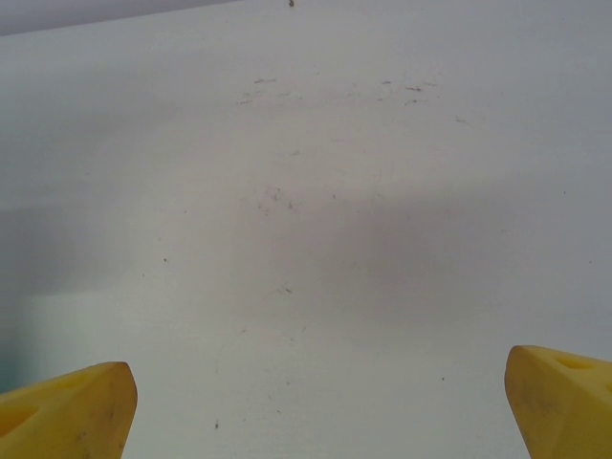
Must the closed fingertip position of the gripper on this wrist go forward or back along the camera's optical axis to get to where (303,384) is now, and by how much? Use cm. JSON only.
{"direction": "forward", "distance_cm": 14.1}

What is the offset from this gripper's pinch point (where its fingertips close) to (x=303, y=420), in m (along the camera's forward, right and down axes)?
(0.131, -0.004, 0.080)

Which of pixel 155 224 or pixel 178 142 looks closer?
pixel 155 224

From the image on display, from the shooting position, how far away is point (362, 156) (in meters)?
0.307

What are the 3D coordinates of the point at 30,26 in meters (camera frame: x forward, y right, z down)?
(0.454, -0.341, -0.249)

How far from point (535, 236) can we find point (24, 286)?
0.389 metres

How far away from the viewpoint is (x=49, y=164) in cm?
35.5

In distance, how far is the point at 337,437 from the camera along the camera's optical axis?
0.716ft

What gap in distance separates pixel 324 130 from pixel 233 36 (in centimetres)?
17.4

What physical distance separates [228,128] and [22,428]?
0.307 metres

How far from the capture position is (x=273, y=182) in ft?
1.011

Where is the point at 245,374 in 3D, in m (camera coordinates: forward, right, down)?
(0.242, -0.041, 0.095)

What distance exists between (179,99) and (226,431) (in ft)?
0.984

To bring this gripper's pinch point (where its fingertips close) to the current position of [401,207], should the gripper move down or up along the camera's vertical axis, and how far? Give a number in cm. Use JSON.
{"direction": "up", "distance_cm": 5.1}

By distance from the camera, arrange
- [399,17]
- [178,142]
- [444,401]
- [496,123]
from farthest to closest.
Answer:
[399,17] > [178,142] > [496,123] > [444,401]

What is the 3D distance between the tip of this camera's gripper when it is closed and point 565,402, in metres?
0.054

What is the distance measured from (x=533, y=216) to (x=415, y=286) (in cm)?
9.9

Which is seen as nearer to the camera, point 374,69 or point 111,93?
point 374,69

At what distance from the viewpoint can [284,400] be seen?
23.2 centimetres

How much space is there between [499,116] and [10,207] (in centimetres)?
43.6

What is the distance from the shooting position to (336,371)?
0.235 m

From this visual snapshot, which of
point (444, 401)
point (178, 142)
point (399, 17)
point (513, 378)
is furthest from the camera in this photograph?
point (399, 17)

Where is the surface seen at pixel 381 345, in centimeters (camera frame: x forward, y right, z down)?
(23.8, 4.7, 7.5)

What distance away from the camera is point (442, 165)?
29.2 centimetres

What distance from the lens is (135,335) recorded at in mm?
265

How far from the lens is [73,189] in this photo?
0.336 metres

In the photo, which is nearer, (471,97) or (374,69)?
(471,97)
